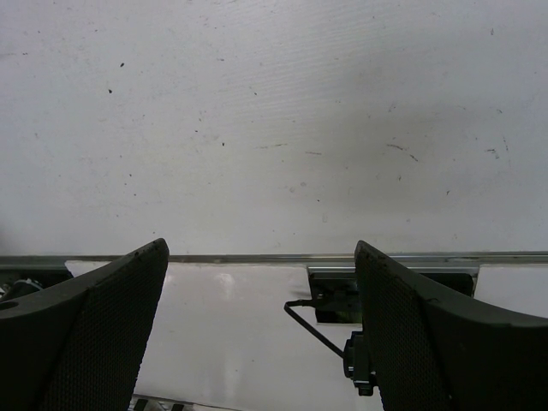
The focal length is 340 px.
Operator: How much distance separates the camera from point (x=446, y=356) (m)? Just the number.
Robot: 0.069
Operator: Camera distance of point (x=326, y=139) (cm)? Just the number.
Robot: 33.4
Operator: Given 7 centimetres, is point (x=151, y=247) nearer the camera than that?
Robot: nope
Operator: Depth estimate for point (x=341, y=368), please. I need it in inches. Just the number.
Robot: 23.0
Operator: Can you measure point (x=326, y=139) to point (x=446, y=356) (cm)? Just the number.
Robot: 28.4
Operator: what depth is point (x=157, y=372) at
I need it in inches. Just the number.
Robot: 29.7
